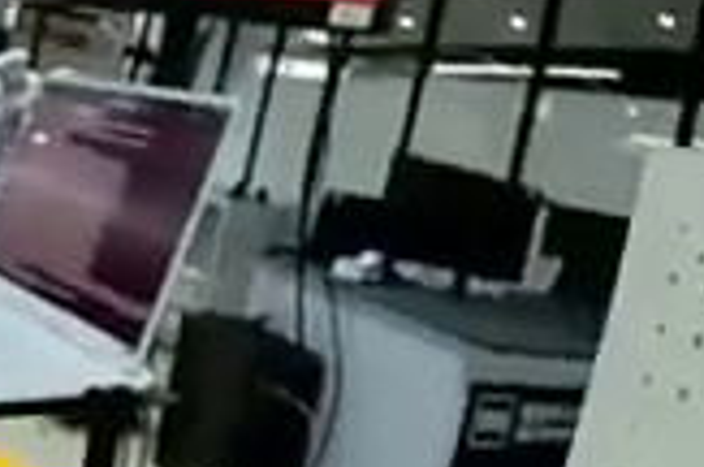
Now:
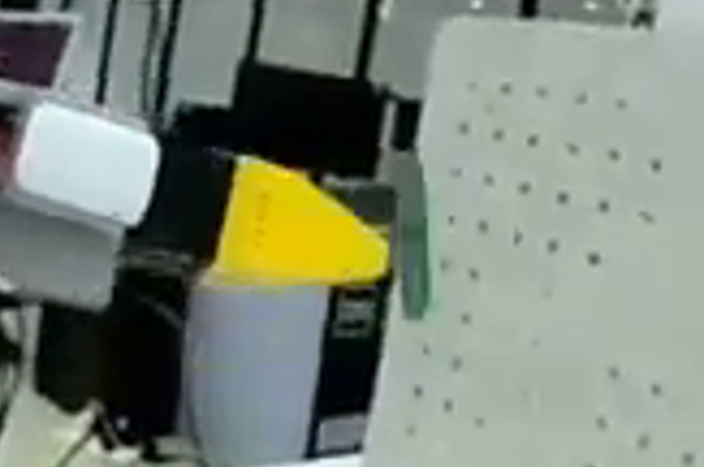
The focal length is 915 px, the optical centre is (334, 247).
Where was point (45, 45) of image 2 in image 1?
[200, 126]
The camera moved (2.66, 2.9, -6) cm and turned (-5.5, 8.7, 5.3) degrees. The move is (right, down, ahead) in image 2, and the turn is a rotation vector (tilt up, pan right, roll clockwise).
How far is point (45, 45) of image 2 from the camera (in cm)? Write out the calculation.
Match in image 1: (200, 126)
Lens distortion: too large to triangulate
Depth ≈ 79.6 cm
